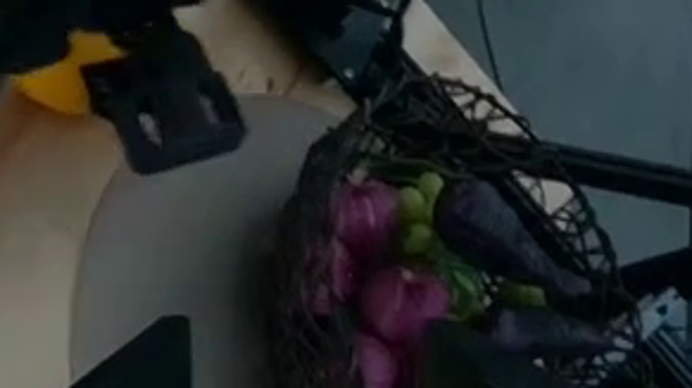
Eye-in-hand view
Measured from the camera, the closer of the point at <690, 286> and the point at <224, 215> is the point at <224, 215>.
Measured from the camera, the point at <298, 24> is 22.7 inches away.
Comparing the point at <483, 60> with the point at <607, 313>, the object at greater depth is the point at <483, 60>.
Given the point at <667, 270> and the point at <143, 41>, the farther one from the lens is the point at <667, 270>.
